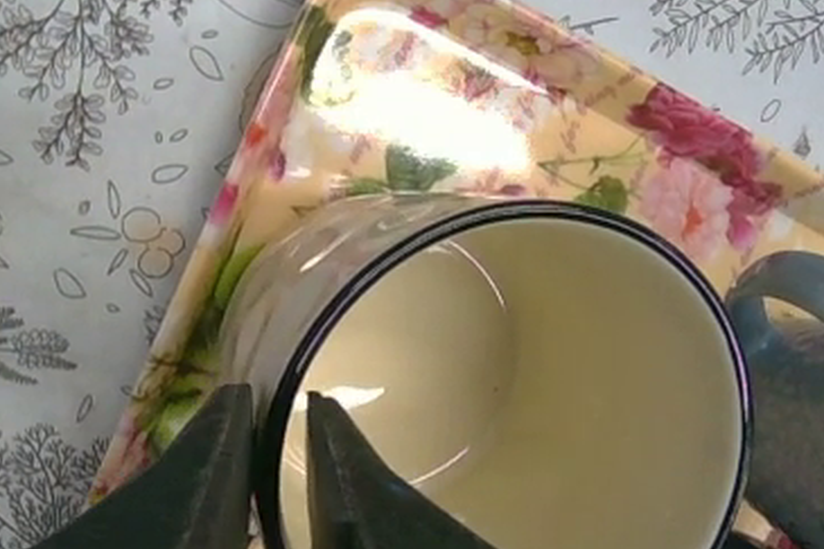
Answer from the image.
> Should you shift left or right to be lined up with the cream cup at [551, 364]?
right
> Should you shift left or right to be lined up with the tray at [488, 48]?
right
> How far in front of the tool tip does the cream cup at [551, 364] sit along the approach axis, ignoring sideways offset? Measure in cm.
3.4cm
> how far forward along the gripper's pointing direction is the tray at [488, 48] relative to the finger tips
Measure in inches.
4.3in
